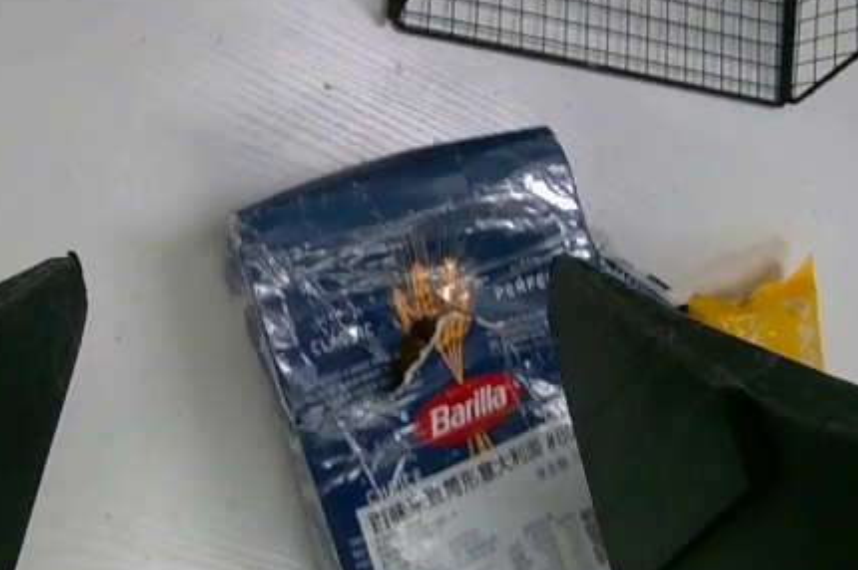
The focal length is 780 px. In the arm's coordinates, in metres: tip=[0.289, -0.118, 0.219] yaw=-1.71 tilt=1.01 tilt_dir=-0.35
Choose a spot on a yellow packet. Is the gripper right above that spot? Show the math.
Yellow packet: pixel (779, 317)
Where the gripper would land: (184, 265)
Error right in the image ≈ 0.307 m
Error up in the image ≈ -0.032 m
Image right, in the arm's axes = (cos(yaw), sin(yaw)) = (cos(-1.71), sin(-1.71)) = (-0.139, -0.990)
Image up, in the arm's axes = (-sin(yaw), cos(yaw)) = (0.990, -0.139)
Move = error right · image right + error up · image up = 0.307 · (-0.139, -0.990) + (-0.032) · (0.990, -0.139) = (-0.074, -0.299) m
New position = tip + move = (0.289, -0.118) + (-0.074, -0.299) = (0.215, -0.417) m
Distance to move = √((-0.074)² + (-0.299)²) = 0.308 m
Lined up (within 0.02 m)? 0.308 ≥ 0.02, so no
